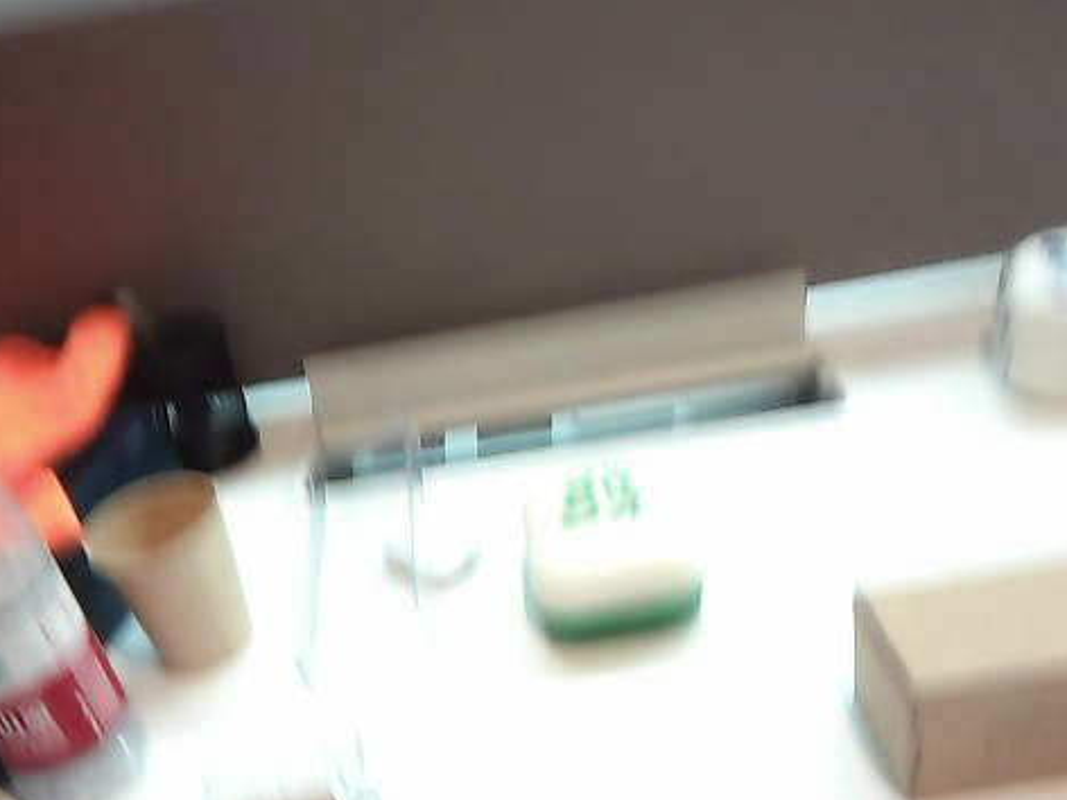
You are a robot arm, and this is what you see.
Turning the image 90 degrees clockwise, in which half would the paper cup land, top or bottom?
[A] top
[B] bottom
A

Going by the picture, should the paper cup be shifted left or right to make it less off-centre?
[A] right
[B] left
A

